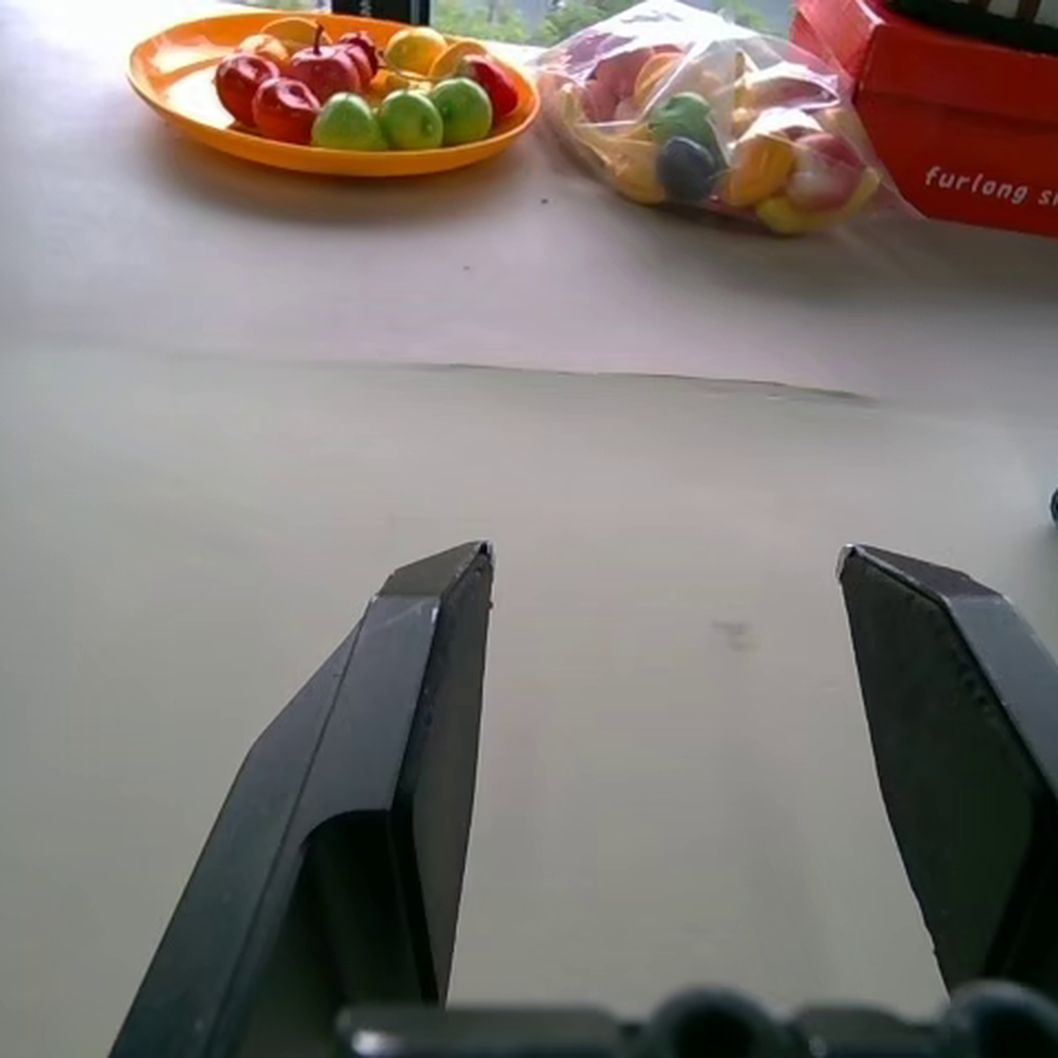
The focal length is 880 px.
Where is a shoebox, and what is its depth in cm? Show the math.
Position in the image: (966, 166)
Edge pixels: (1008, 227), (1035, 53)
Size in the image = sqrt((1035 - 1008)**2 + (227 - 53)**2) = 176 px
True size ~ 8.3 cm
Distance = focal length * true size / size in the image = 880 * 8.3 / 176 = 41.5 cm
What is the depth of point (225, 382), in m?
0.256
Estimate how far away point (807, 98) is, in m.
0.395
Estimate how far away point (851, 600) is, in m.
0.104
